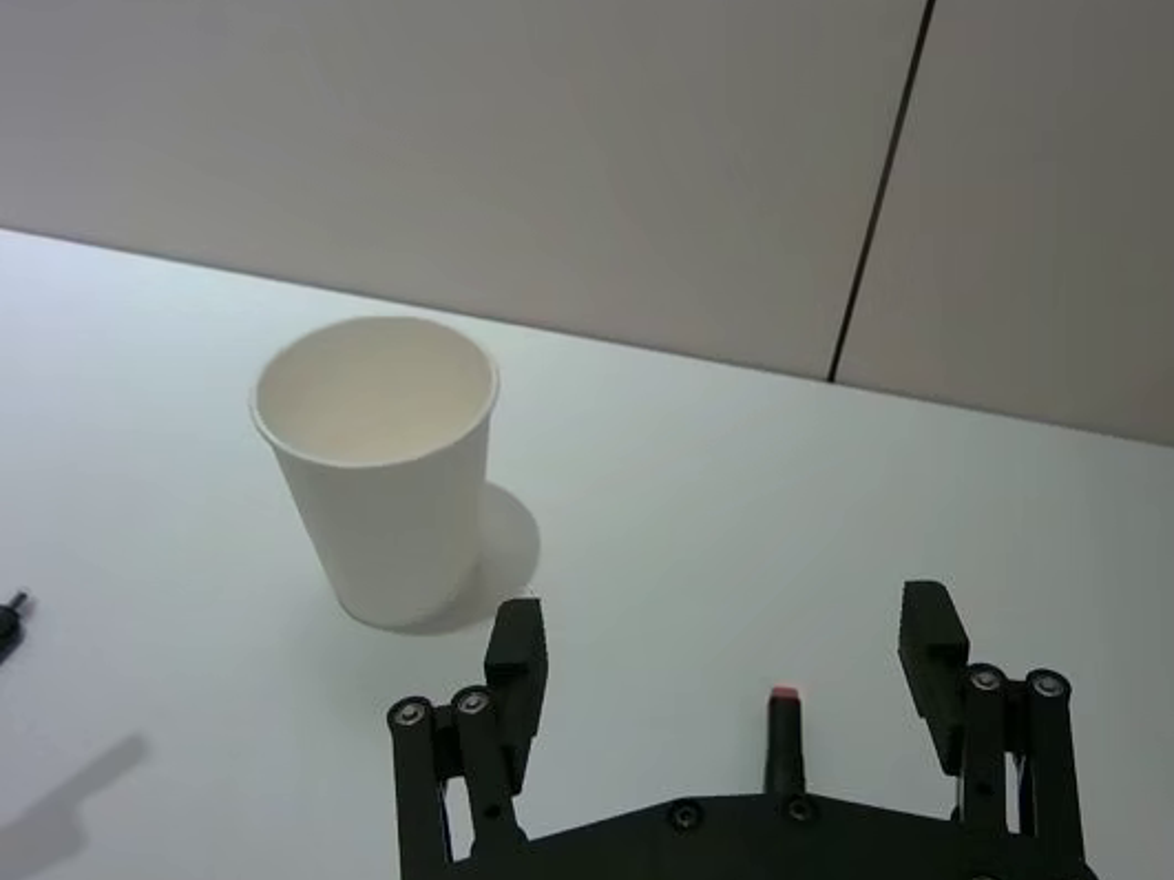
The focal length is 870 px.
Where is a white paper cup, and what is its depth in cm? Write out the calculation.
Location: (370, 410)
Opposite edges: (342, 324), (464, 584)
Apparent size = sqrt((464 - 342)^2 + (584 - 324)^2) = 287 px
Physical size ≈ 12.6 cm
Depth = focal length * physical size / apparent size = 870 * 12.6 / 287 = 38.2 cm
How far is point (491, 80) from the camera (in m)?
0.455
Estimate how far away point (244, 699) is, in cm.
34.9
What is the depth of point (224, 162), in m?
0.506
